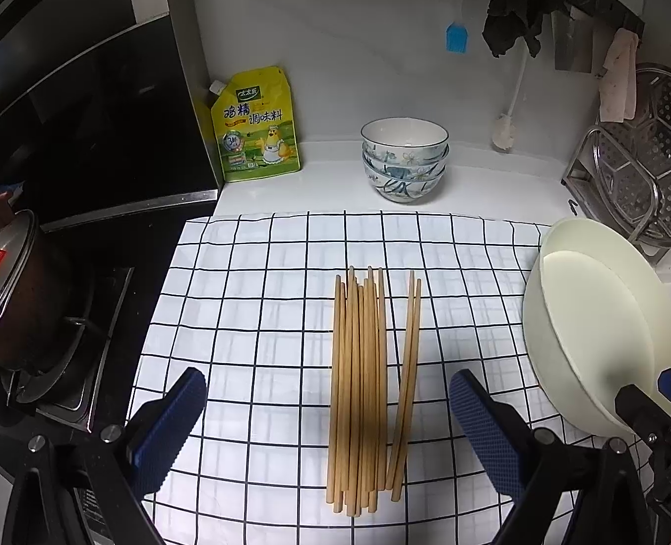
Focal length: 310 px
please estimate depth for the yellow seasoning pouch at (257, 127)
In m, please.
around 0.422 m
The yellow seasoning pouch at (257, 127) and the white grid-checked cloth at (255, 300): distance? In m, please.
around 0.274 m
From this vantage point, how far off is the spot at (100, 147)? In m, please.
around 0.339 m
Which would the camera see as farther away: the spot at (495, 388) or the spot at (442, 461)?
the spot at (495, 388)
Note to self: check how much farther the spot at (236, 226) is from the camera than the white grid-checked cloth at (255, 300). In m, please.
around 0.057 m
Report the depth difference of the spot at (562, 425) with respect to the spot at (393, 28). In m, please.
around -0.086 m
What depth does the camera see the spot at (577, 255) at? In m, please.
around 0.342 m
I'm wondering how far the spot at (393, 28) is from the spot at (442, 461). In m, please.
around 0.526 m
